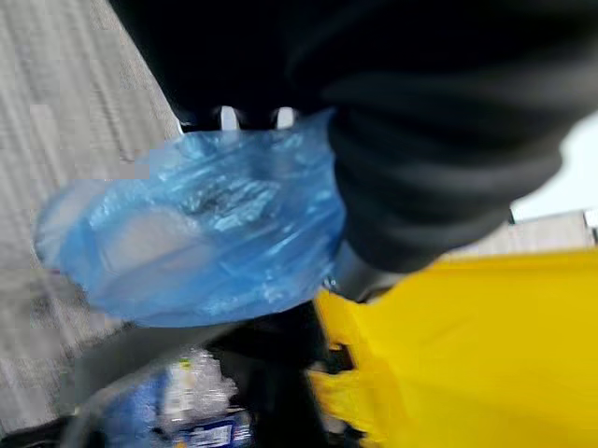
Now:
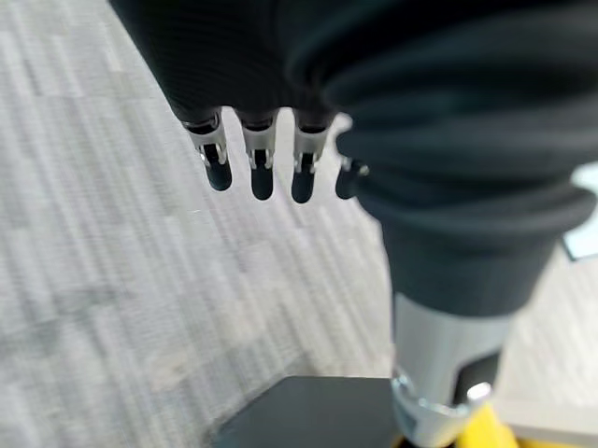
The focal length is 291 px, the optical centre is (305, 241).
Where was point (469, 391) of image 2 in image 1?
moved
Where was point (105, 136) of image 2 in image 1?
out of view
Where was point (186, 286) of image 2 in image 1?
[50, 175]
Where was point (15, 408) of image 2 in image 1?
out of view
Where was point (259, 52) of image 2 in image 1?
on the gripper
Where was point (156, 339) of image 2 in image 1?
[3, 231]
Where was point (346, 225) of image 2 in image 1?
hidden
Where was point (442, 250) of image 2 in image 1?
on the gripper
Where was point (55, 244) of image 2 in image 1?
out of view
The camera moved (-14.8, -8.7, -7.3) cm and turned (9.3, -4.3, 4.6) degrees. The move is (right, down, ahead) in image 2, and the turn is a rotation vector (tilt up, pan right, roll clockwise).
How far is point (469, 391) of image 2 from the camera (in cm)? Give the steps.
Same point in image 1: it moved, so can't triangulate
Estimated depth: about 13.3 cm
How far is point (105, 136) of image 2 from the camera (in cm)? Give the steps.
Same point in image 1: out of view, so can't triangulate
Estimated depth: about 59.6 cm
